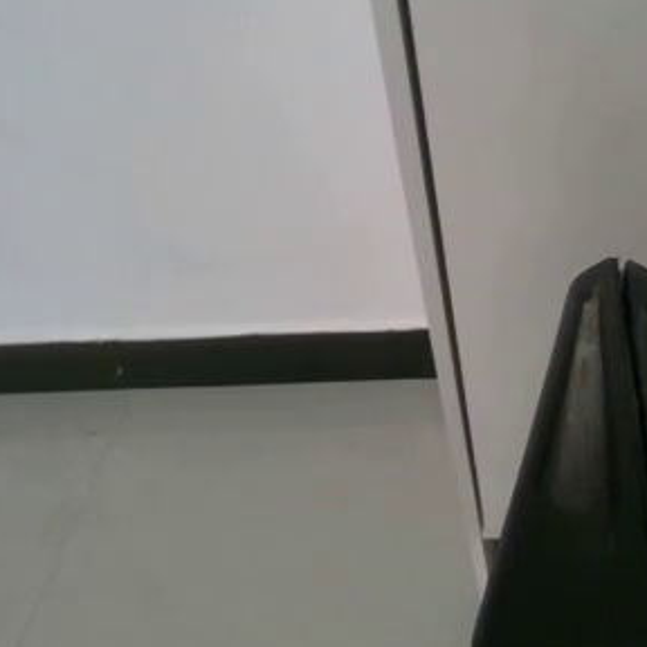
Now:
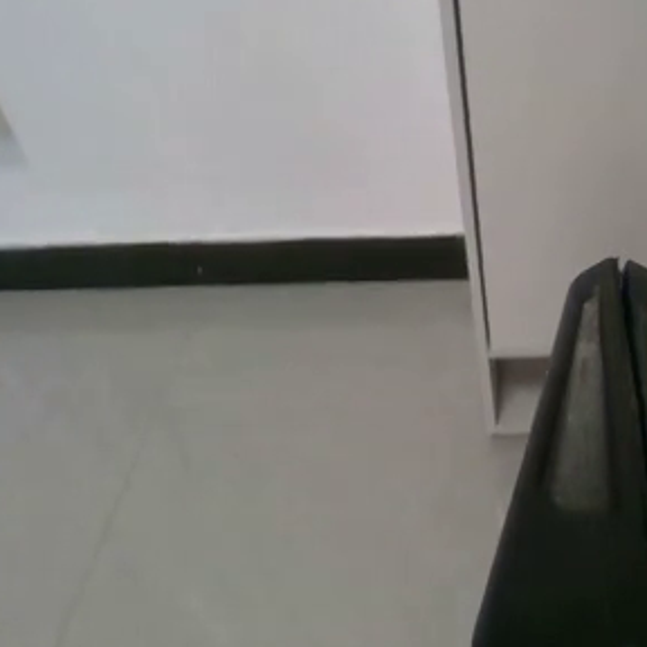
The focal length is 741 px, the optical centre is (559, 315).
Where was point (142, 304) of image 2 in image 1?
[42, 416]
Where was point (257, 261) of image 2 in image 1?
[185, 362]
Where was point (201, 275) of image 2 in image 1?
[116, 378]
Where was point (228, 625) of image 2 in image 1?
out of view
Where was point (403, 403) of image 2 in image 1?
[365, 562]
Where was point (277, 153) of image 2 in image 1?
[198, 237]
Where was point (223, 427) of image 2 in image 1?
[129, 600]
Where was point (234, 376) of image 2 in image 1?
[150, 521]
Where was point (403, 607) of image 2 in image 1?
out of view
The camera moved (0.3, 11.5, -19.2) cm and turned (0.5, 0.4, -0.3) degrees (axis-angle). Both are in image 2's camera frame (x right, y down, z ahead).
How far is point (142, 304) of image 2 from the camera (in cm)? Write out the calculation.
Match in image 1: (42, 416)
Lens distortion: small
Without the rotation = (42, 416) rotated by (-0.5, -0.4, 0.3) degrees = (33, 420)
Disparity in y = 420 - 304 = 116 px
Pixels from centre = 420 - 315 = 105 px
Depth = (focal length × move down - pixels from centre × move ahead) / disparity = (741 × 11.5 - 105 × (-19.2)) / 116 = (8521.5 - (-2016)) / 116 = 10537.5 / 116 = 90.8 cm
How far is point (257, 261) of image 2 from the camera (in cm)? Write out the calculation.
Match in image 1: (185, 362)
Lens distortion: small
Without the rotation = (185, 362) rotated by (-0.5, -0.4, 0.3) degrees = (178, 367)
Disparity in y = 367 - 261 = 106 px
Pixels from centre = 367 - 315 = 52 px
Depth = (focal length × move down - pixels from centre × move ahead) / disparity = (741 × 11.5 - 52 × (-19.2)) / 106 = (8521.5 - (-998.4)) / 106 = 9519.9 / 106 = 89.8 cm
